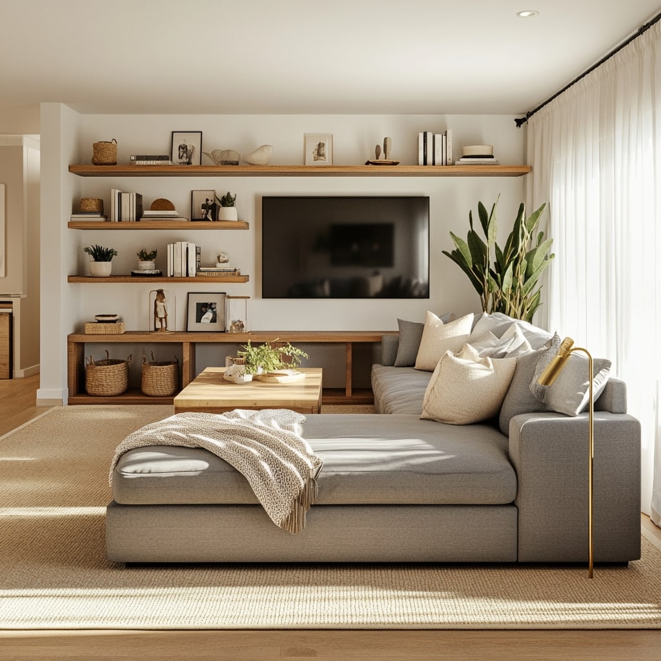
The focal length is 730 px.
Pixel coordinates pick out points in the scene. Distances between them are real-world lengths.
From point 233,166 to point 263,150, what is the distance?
0.31 m

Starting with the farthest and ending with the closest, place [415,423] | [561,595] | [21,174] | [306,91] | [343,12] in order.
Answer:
[21,174], [306,91], [343,12], [415,423], [561,595]

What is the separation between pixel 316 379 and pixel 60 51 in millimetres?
2667

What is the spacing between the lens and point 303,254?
22.1 ft

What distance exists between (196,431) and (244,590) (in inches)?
26.7

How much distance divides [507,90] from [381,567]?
417cm

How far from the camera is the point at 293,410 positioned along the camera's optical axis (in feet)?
13.2

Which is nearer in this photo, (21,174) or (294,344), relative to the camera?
(294,344)

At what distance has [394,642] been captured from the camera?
227 cm

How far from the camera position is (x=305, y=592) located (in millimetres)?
2600

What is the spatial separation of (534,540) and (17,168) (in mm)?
7476

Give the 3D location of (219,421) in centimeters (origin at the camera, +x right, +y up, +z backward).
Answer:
(-48, -39, -314)

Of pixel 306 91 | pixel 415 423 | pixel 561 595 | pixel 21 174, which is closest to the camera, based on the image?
pixel 561 595

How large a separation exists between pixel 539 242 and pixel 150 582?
14.2 ft

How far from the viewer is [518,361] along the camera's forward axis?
3.25 m

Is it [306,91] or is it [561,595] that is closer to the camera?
[561,595]

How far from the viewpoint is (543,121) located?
6035 millimetres

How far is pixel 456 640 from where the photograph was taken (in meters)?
2.28

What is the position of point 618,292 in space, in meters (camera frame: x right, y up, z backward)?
(1.67, 0.22, -4.26)

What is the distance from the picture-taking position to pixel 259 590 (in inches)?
103

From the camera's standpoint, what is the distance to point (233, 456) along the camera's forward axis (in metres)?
2.78

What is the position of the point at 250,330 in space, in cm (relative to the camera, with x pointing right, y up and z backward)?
(-74, 0, -680)

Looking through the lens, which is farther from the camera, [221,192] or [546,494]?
[221,192]
